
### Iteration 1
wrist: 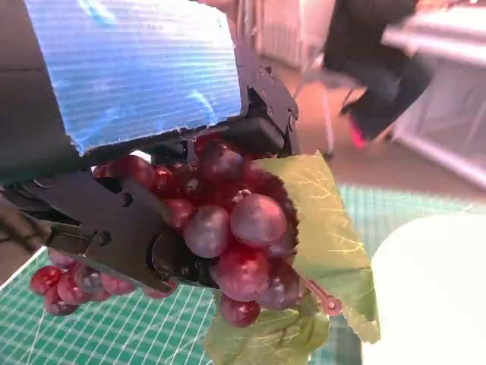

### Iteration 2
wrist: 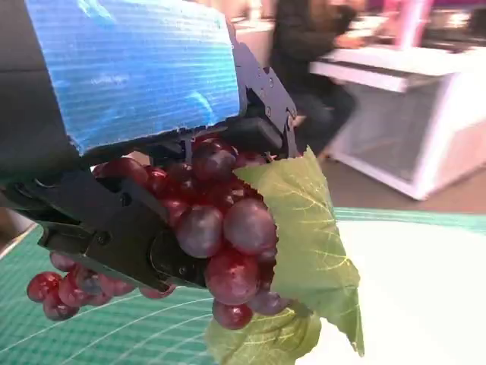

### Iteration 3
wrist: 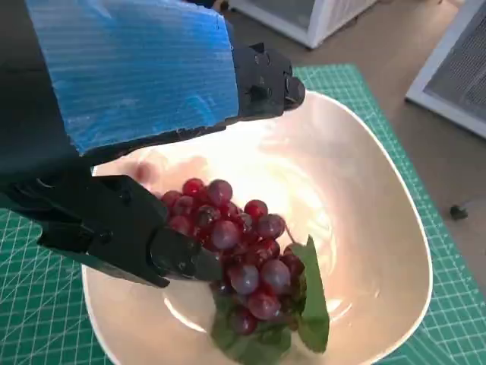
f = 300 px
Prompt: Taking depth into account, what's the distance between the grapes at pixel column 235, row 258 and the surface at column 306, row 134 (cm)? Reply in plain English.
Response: The surface at column 306, row 134 lies at a distance from the grapes at pixel column 235, row 258 of about 14.1 cm.

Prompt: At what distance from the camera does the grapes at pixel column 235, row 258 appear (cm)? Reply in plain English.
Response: The grapes at pixel column 235, row 258 sits 19.5 cm from the camera.

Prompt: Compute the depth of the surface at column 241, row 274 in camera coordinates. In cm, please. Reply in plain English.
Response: The camera sees the surface at column 241, row 274 at a depth of 18.5 cm.

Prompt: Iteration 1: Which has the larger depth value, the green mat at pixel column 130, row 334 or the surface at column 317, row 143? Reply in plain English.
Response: Between the green mat at pixel column 130, row 334 and the surface at column 317, row 143, the object deeper in the scene is the surface at column 317, row 143.

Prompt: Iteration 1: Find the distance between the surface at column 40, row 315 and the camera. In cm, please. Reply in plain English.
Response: The camera sees the surface at column 40, row 315 at a depth of 24.2 cm.

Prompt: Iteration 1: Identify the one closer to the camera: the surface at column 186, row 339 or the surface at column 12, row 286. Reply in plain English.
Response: Depth-wise, of the surface at column 186, row 339 and the surface at column 12, row 286, the nearer is the surface at column 186, row 339.

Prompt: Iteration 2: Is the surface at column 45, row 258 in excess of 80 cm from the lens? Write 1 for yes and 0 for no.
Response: 0

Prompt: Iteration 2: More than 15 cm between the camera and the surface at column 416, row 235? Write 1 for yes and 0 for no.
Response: 1

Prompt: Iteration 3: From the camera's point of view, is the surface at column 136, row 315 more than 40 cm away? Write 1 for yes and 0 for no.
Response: 0

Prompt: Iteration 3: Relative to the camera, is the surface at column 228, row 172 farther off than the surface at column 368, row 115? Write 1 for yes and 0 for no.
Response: 0

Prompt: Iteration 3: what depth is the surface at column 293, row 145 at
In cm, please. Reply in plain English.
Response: Looking through the camera, the surface at column 293, row 145 is about 28.3 cm away.

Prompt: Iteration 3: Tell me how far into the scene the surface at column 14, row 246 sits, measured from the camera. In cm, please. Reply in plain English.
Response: The surface at column 14, row 246 is at a depth of 24.0 cm.

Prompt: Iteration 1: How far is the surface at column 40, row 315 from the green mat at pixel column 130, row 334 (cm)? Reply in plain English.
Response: In the real scene, the surface at column 40, row 315 and the green mat at pixel column 130, row 334 are separated by 8.2 cm, point to point.

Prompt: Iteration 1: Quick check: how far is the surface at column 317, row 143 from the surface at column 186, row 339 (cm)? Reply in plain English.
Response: The estimated distance from the surface at column 186, row 339 to the surface at column 317, row 143 is 216.4 cm.

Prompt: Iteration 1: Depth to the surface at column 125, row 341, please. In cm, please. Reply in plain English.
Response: Seen from the camera, the surface at column 125, row 341 lies at a depth of 22.2 cm.

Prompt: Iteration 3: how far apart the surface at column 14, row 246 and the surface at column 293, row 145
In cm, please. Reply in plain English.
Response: As the crow flies, the surface at column 14, row 246 to the surface at column 293, row 145 is 25.4 cm.

